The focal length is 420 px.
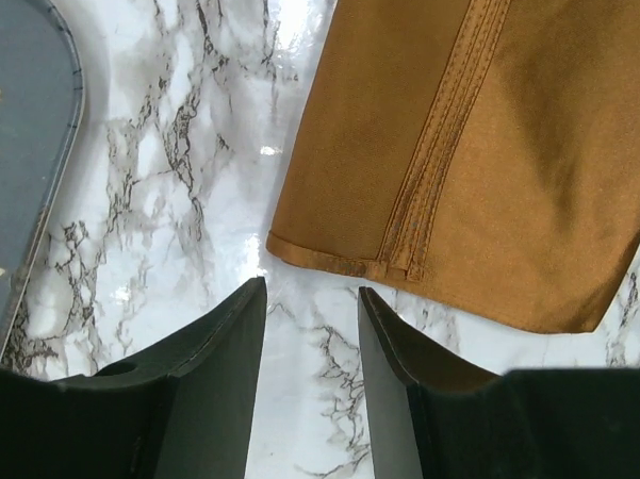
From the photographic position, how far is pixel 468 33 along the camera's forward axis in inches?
6.80

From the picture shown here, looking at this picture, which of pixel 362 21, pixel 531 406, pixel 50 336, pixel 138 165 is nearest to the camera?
pixel 531 406

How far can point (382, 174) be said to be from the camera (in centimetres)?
18.9

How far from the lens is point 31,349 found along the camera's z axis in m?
0.218

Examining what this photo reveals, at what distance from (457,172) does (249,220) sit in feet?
0.328

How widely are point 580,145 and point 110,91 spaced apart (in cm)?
21.4

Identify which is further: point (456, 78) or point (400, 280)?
point (400, 280)

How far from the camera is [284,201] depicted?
0.626 feet

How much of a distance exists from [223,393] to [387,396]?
3.8cm

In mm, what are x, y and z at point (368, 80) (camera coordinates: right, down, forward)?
(21, -67, 176)

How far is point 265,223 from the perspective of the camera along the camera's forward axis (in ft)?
0.664

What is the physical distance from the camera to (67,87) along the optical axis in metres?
0.181

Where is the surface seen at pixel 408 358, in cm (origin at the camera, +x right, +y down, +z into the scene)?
(1.8, 2.4, 8.2)

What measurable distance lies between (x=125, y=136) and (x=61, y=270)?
0.076m

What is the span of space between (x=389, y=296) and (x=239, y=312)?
0.116 meters

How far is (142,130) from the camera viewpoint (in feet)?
0.626

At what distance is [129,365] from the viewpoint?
78mm

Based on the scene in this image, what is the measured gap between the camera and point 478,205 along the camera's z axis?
195 millimetres

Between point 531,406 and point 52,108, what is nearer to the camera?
point 531,406

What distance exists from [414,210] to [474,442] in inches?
6.37

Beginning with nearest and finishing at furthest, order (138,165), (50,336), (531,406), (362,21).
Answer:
(531,406), (362,21), (138,165), (50,336)

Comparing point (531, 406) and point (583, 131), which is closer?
point (531, 406)

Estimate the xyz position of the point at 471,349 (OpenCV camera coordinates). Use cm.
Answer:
(8.1, 5.9, 22.1)
